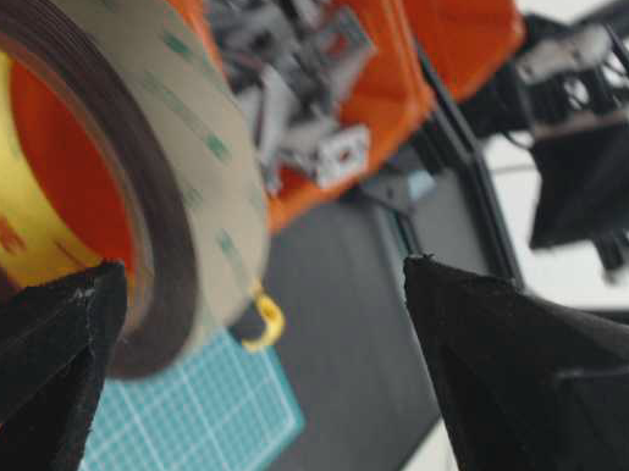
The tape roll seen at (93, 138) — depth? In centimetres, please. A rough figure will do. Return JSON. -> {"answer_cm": 17}
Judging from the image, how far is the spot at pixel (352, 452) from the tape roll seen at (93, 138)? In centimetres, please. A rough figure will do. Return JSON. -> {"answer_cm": 60}
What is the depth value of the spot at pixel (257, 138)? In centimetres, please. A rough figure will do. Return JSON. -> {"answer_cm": 28}
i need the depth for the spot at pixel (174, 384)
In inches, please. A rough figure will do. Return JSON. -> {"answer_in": 23}
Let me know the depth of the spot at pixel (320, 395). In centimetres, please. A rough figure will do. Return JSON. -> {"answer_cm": 70}
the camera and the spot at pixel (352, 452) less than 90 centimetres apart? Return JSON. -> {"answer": true}
